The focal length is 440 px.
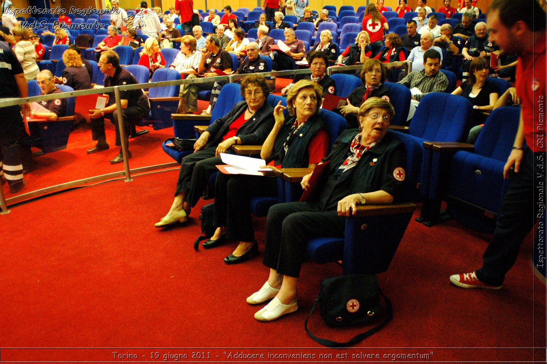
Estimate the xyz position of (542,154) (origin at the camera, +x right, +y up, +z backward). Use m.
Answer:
(1.12, 0.12, -1.82)

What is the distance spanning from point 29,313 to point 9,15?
7.54m

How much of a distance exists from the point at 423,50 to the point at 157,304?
14.1 ft

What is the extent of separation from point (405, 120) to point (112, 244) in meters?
2.47

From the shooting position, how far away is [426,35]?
196 inches

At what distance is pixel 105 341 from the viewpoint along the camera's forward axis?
202 centimetres

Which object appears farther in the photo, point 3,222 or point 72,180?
point 72,180

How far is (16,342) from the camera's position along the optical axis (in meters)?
2.02

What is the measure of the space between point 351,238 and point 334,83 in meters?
2.32

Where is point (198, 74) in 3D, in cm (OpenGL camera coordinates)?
(-101, 144, -588)

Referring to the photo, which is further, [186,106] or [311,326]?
[186,106]

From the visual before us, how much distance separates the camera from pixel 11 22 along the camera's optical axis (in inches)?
309

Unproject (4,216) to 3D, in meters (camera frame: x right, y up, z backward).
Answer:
(-2.05, -0.26, -3.34)

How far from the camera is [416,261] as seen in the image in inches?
103

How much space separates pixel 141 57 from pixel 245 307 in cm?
535

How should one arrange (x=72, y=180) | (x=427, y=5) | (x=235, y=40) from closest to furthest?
(x=72, y=180)
(x=235, y=40)
(x=427, y=5)

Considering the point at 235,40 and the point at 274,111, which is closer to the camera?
the point at 274,111

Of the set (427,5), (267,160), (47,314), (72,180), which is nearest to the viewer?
(47,314)

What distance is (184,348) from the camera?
1961 millimetres

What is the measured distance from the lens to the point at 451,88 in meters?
4.27

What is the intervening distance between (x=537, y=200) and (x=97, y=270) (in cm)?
234

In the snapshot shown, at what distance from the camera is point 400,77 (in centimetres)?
531

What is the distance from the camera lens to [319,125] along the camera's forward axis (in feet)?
8.41
